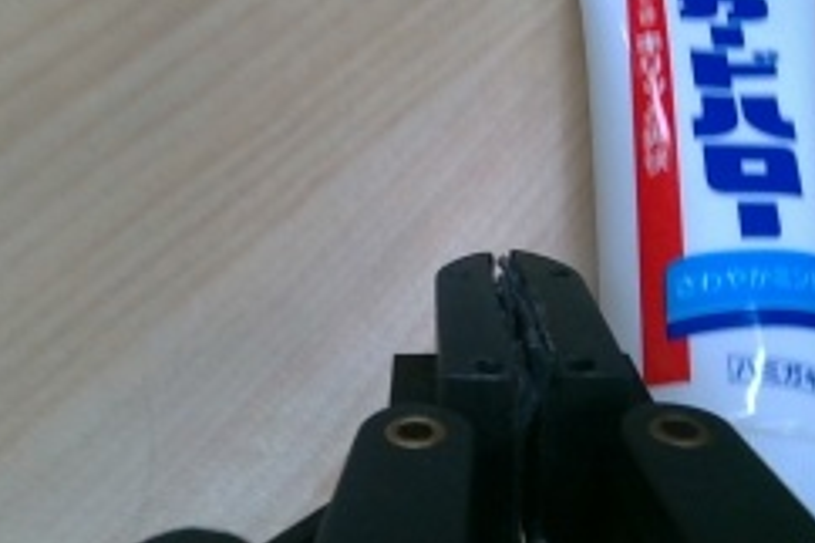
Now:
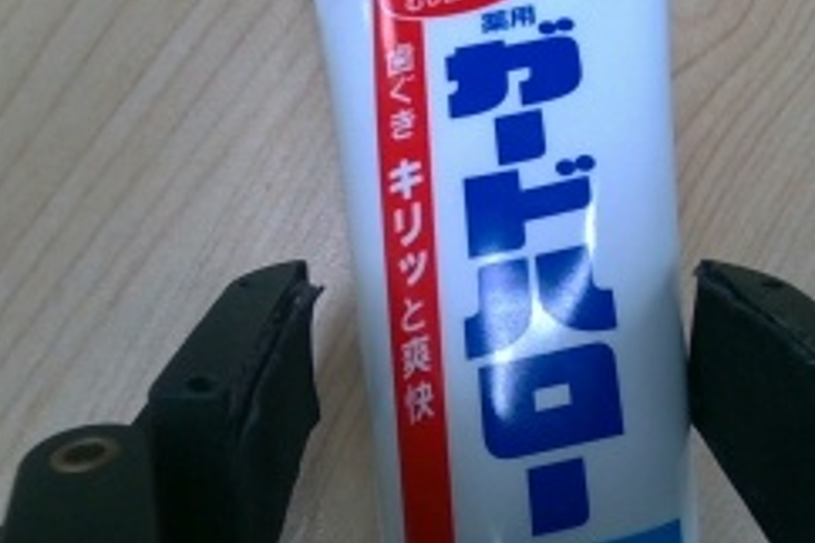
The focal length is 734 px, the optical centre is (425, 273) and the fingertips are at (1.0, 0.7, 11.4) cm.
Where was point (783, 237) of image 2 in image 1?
out of view
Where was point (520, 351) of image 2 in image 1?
[732, 141]
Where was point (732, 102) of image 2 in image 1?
out of view
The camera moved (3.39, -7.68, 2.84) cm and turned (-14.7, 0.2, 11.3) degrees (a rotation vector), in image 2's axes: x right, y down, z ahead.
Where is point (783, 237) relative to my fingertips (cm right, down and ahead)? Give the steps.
In image 1: out of view, so can't triangulate
Depth ≈ 12.4 cm
Right of the camera = (x − centre x) × depth / focal length = (783 − 425) × 12.4 / 734 = 6.0 cm
Down from the camera = (y − centre y) × depth / focal length = (237 − 273) × 12.4 / 734 = -0.6 cm
Offset = (right, down, depth) − fingertips = (6.0, -0.6, 12.4) − (1.0, 0.7, 11.4) = (5.0, -1.3, 1.0) cm
Is that point where the fingertips would close? no
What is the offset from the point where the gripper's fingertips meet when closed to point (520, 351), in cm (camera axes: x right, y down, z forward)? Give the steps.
In image 1: (732, 141)
Lens distortion: small
With the camera's turn undone = (732, 141) rotated by (14.7, -0.2, -11.3) degrees = (704, -132)
Disparity in y = -132 − 351 = -483 px
Pixels from centre = -132 − 273 = -405 px
Depth = (focal length × move down − pixels from centre × move ahead) / disparity = (734 × (-7.68) − (-405) × 2.84) / (-483) = (-5637.12 − (-1150.2)) / (-483) = -4486.92 / (-483) = 9.3 cm
Right of the camera = (x − centre x) × depth / focal length = (520 − 425) × 9.3 / 734 = 1.2 cm
Down from the camera = (y − centre y) × depth / focal length = (351 − 273) × 9.3 / 734 = 1.0 cm
Offset = (right, down, depth) − fingertips = (1.2, 1.0, 9.3) − (1.0, 0.7, 11.4) = (0.2, 0.3, -2.1) cm
Is that point where the fingertips would close? yes
